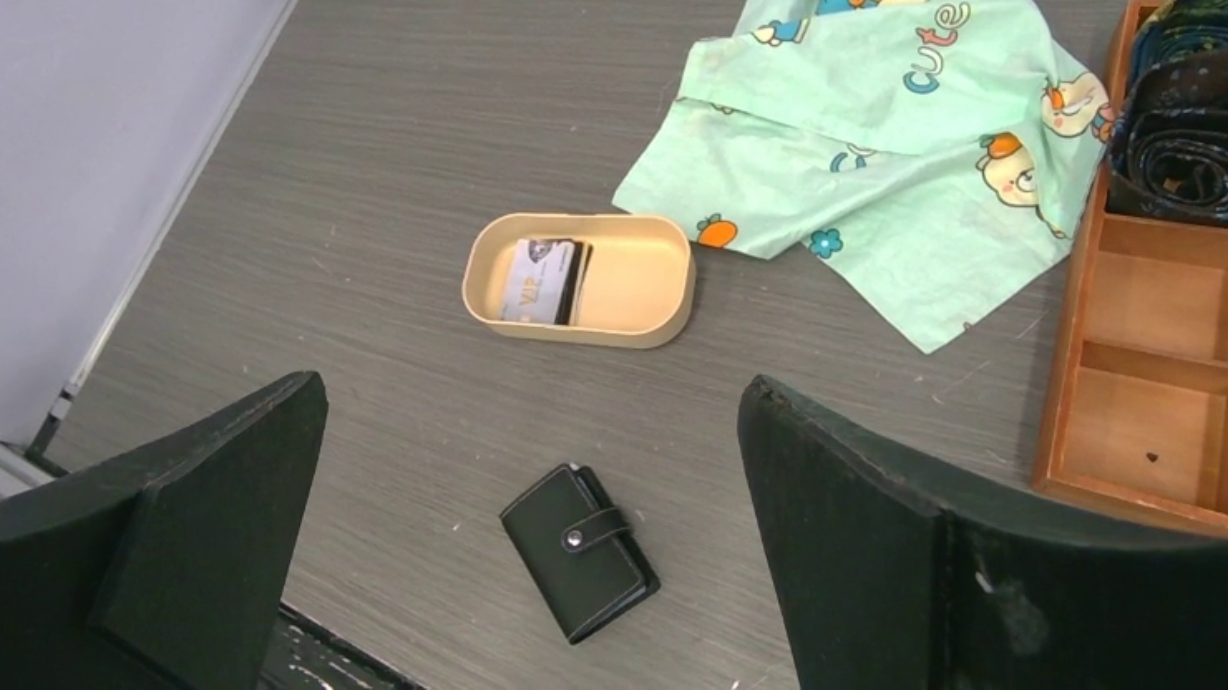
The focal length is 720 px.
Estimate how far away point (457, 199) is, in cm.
70.5
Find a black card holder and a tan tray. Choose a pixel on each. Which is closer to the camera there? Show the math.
Black card holder: at (566, 524), depth ≈ 51.8 cm
Tan tray: at (639, 279), depth ≈ 59.3 cm
Compare the depths: 51.8 < 59.3
Closer to the camera: black card holder
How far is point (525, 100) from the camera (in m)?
0.722
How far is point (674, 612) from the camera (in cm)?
49.2
